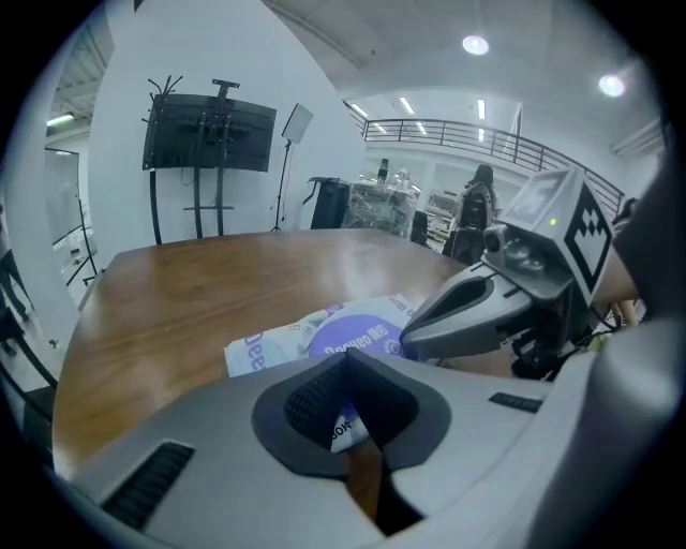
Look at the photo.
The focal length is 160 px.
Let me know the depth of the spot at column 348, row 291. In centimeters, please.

I'd estimate 25.9cm.

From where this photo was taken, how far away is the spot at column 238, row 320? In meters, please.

Maybe 0.155m.

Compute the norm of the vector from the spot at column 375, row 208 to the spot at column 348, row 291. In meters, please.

Just about 1.167m.

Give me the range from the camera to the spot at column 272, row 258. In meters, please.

Close to 0.298m.

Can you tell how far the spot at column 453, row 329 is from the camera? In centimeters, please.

Roughly 9.7cm.

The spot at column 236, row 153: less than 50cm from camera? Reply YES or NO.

NO.

